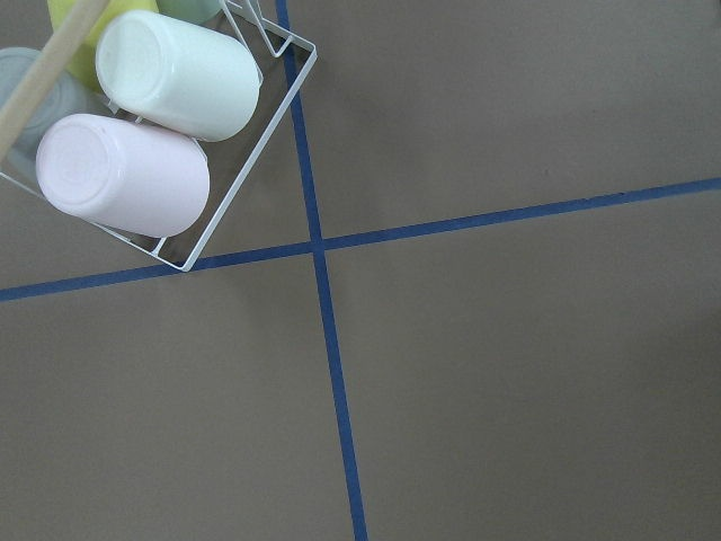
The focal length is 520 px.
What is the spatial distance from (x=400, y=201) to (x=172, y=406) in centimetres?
25.4

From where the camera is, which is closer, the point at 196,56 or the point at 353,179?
the point at 196,56

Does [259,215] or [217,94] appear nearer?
[217,94]

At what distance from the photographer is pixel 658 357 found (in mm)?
431

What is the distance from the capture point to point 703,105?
1.514ft

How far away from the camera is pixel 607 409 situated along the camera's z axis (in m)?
0.425

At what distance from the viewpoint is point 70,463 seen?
0.420 metres

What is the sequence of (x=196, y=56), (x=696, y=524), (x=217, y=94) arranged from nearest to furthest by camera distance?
(x=196, y=56)
(x=217, y=94)
(x=696, y=524)

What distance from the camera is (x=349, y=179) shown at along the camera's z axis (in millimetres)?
453

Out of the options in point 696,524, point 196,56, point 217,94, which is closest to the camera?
point 196,56

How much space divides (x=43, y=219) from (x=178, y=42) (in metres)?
0.239

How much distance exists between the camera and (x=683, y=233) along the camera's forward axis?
44.5 centimetres

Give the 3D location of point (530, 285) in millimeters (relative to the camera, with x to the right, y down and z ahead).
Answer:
(142, 10, 440)

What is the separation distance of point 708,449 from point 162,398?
443 mm

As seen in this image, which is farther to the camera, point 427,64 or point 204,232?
point 427,64

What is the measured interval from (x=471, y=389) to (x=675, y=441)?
0.169 metres

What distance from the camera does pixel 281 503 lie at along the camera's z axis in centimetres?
41.6

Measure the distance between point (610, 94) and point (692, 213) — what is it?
0.126 m

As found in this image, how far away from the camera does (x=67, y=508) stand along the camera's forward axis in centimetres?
41.5

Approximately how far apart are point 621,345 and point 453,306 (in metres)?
0.142

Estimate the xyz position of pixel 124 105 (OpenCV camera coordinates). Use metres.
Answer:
(-0.139, -0.099, 0.307)

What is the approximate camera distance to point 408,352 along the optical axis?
432 mm

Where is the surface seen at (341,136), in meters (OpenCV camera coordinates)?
(-0.017, -0.119, 0.458)
